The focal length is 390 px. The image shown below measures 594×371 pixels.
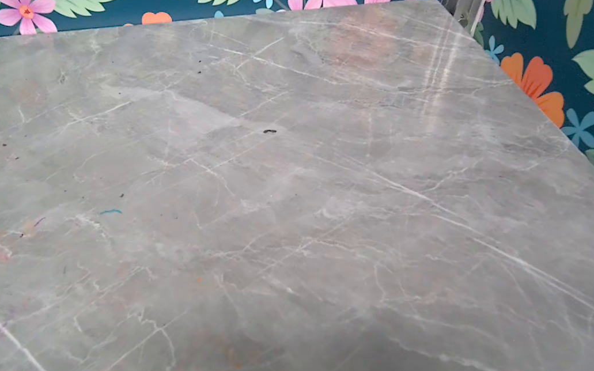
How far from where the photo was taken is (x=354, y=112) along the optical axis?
30.1 cm

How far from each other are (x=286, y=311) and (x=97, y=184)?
0.480ft

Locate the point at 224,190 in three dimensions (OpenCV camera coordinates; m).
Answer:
(-0.046, 0.004, 0.243)

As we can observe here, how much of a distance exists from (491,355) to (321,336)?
7.7 centimetres

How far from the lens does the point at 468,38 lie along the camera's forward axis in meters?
0.380

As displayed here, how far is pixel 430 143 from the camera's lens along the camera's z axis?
0.282m

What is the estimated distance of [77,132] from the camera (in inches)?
10.74

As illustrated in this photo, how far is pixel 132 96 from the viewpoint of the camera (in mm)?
303

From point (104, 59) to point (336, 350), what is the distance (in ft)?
1.010

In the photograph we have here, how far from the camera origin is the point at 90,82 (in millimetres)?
315

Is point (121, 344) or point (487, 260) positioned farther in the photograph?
point (487, 260)

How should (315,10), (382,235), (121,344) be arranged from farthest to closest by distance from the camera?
(315,10), (382,235), (121,344)

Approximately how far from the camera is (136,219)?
225 mm

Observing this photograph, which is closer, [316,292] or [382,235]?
[316,292]

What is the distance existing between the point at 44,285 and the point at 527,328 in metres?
0.246

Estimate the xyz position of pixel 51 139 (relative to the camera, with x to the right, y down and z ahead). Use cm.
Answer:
(-18.0, -3.1, 26.7)

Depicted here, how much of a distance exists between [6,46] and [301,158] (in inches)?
12.29

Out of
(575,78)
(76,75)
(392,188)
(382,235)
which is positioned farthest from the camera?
(575,78)

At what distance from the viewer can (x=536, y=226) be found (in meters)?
0.239

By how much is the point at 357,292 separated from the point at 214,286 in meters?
0.074

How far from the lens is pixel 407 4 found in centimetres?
42.7

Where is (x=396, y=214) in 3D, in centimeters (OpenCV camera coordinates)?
(5.8, 1.6, 23.9)

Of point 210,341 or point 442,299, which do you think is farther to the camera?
point 442,299
